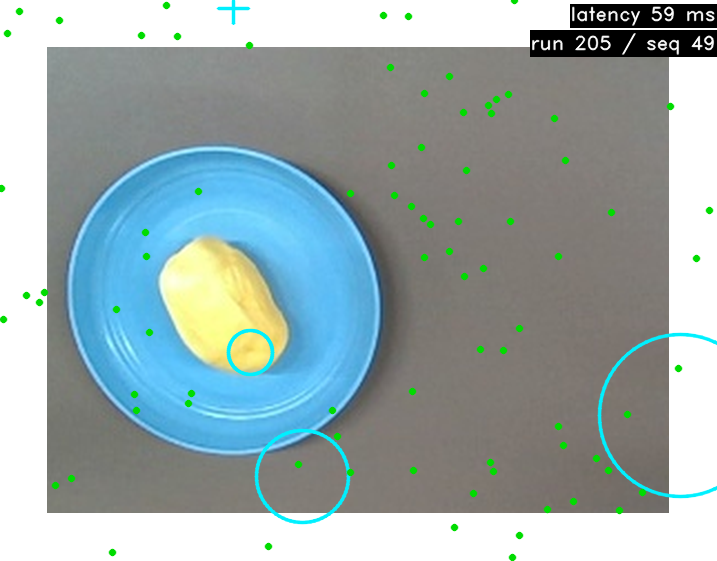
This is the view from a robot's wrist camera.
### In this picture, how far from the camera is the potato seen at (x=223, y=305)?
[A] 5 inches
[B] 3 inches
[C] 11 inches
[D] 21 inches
[D]

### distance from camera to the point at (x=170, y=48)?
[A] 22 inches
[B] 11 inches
[A]

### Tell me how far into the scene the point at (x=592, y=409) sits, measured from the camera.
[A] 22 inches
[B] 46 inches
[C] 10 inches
[A]

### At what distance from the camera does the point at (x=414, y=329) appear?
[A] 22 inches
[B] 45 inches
[A]

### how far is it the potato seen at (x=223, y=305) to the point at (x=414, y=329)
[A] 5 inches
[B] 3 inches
[A]

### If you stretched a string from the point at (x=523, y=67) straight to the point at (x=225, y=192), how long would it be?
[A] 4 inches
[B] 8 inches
[B]

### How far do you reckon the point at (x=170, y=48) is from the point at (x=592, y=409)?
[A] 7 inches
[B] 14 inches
[B]

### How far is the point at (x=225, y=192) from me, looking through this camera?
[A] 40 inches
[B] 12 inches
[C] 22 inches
[C]

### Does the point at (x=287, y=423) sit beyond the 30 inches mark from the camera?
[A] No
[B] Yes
[A]

